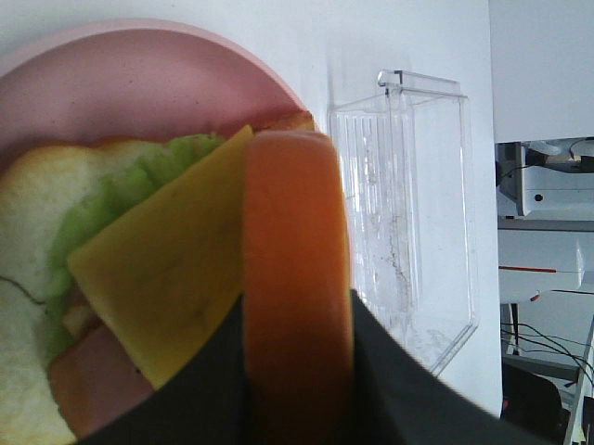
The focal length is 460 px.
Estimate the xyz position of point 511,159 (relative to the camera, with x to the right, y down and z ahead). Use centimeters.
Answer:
(137.4, -26.9, 292.6)

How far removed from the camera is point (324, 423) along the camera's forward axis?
78 mm

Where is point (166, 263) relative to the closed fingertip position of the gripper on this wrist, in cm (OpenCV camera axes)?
(-4.1, -1.2, 2.5)

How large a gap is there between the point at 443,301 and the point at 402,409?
1.138ft

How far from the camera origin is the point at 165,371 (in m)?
0.146

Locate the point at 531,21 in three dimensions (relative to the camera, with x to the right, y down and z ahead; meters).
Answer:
(0.290, -0.222, 0.567)

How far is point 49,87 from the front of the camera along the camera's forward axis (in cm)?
14.2

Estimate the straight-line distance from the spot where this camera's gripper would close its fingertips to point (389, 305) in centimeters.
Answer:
17.4

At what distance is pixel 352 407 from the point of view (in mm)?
79

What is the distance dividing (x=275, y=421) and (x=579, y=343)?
2.365 meters

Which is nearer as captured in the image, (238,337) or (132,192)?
(238,337)

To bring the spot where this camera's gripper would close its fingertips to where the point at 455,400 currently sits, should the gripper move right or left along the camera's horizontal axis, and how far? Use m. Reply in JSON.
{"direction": "right", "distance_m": 0.024}

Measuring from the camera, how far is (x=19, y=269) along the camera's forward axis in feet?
0.408

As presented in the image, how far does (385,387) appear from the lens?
0.074 m

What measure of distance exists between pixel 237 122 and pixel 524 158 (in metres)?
3.057

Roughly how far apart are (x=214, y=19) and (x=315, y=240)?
0.167 metres

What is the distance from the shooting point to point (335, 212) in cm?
8.4

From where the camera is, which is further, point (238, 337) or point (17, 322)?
point (17, 322)

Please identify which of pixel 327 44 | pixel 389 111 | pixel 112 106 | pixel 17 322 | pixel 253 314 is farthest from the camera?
pixel 327 44

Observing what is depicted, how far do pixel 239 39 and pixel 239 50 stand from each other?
0.171 feet

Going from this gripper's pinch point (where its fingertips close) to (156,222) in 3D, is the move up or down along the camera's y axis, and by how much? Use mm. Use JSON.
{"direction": "up", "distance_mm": 25}

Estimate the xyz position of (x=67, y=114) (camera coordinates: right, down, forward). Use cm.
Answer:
(-7.4, -2.9, 15.1)

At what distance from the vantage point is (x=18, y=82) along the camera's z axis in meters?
0.132

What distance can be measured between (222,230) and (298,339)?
0.287ft

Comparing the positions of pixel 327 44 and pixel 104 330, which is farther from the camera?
pixel 327 44

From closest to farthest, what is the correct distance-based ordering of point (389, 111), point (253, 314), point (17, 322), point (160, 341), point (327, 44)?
point (253, 314) → point (17, 322) → point (160, 341) → point (389, 111) → point (327, 44)

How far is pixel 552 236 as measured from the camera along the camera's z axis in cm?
158.8
